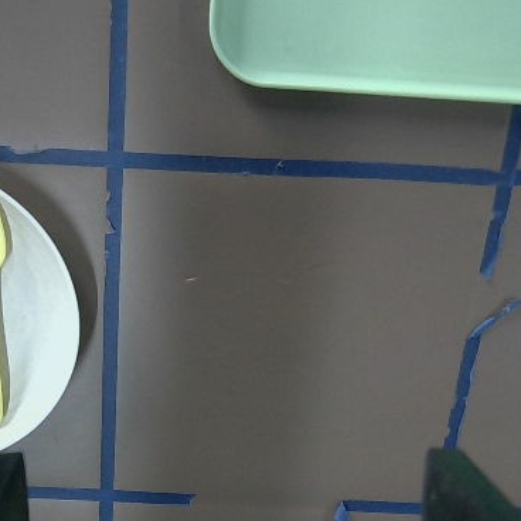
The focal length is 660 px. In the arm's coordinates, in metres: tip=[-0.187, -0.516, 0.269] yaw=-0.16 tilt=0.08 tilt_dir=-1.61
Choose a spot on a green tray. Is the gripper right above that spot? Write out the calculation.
Green tray: pixel (508, 36)
Where the gripper would land: (198, 244)
Offset right in the picture ≈ 0.180 m
Offset up in the picture ≈ 0.119 m
Picture right, in the arm's axes = (cos(yaw), sin(yaw)) = (cos(-0.16), sin(-0.16)) = (0.987, -0.159)
Picture up, in the arm's axes = (-sin(yaw), cos(yaw)) = (0.159, 0.987)
Move = offset right × picture right + offset up × picture up = 0.180 × (0.987, -0.159) + 0.119 × (0.159, 0.987) = (0.197, 0.089) m
New position = tip + move = (-0.187, -0.516) + (0.197, 0.089) = (0.010, -0.427) m
Distance to move = √(0.197² + 0.089²) = 0.216 m
Lined up (within 0.02 m)? 0.216 ≥ 0.02, so no
